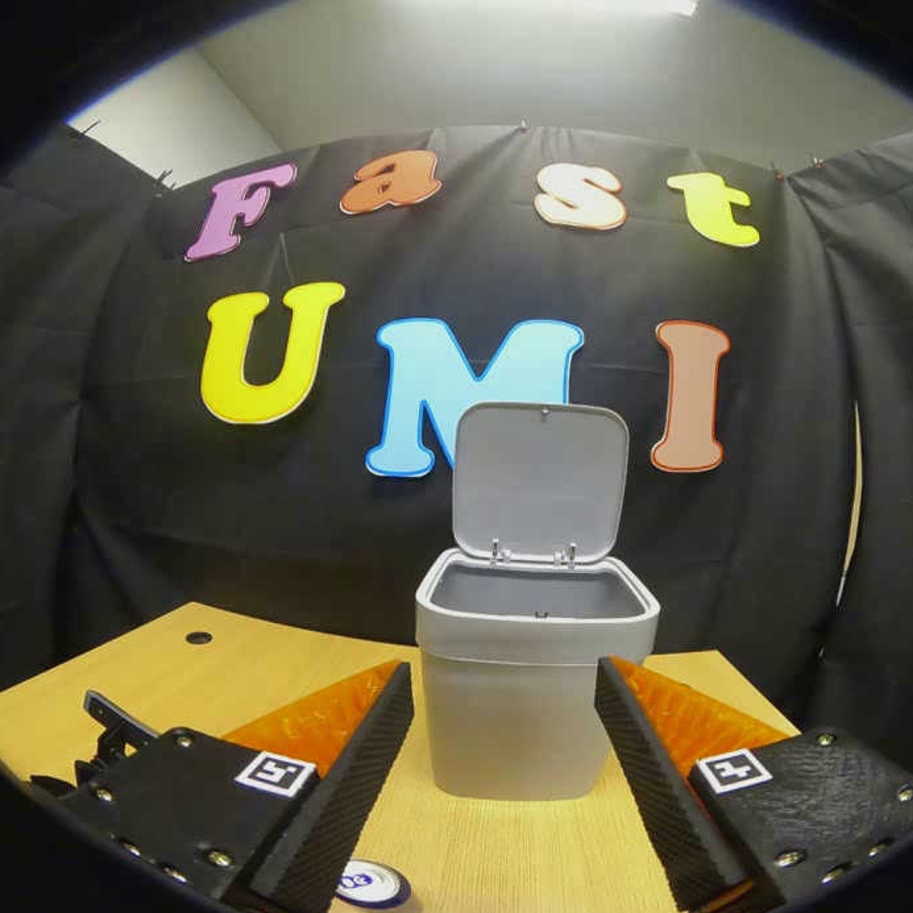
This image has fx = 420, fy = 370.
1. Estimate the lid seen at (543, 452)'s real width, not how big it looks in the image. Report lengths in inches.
7.5 in
